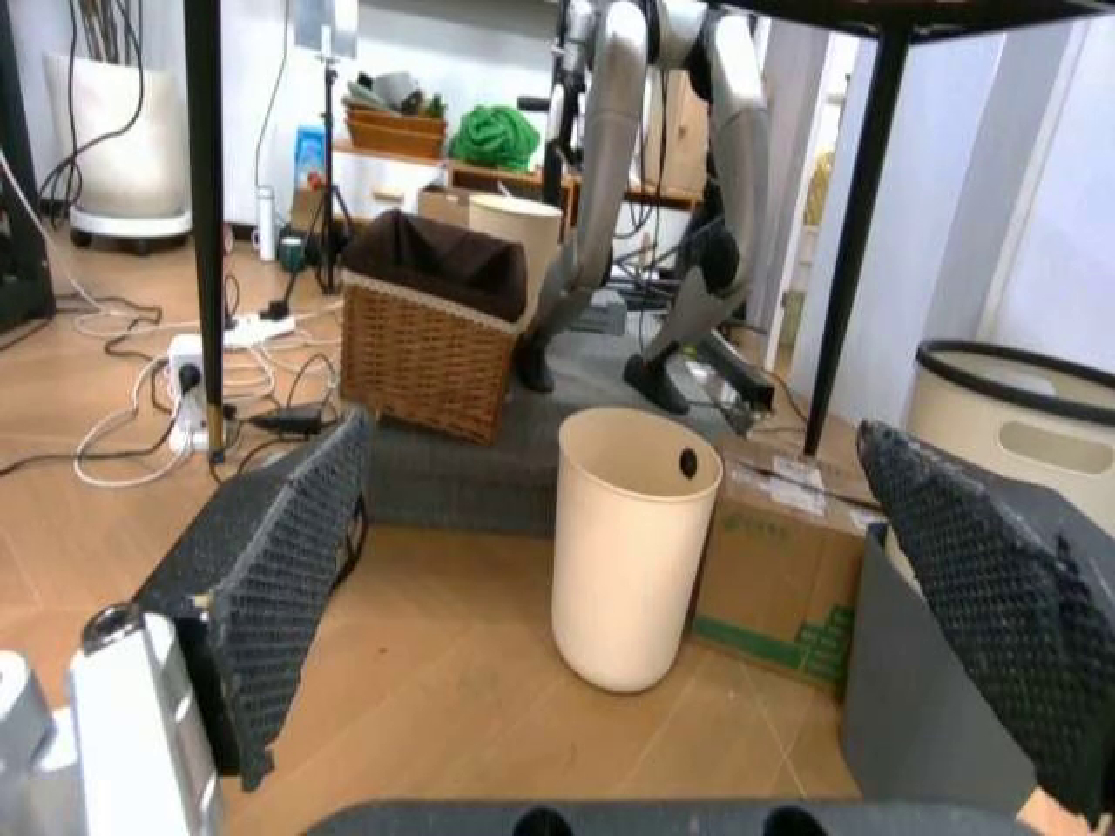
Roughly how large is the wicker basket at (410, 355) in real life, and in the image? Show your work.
Actual size: about 29.0 cm
Endpoints: (343, 335), (505, 384)
Size in the image = sqrt((505 - 343)^2 + (384 - 335)^2) = 169 px
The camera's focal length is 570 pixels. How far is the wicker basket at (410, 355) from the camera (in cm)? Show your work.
Distance from the camera = focal length * actual size / size in the image = 570 * 29.0 / 169 = 97.8 cm
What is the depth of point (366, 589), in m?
0.885
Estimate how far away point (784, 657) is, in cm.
84.8
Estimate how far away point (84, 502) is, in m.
0.950
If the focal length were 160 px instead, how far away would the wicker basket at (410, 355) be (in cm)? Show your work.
Distance from the camera = focal length * actual size / size in the image = 160 * 29.0 / 169 = 27.5 cm
